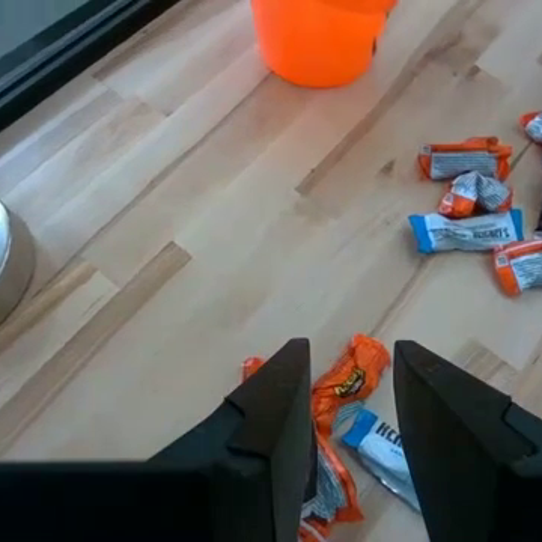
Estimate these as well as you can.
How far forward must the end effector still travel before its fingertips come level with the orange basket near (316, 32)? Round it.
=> Close to 32 cm.
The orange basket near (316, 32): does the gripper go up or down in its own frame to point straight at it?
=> The gripper should go up.
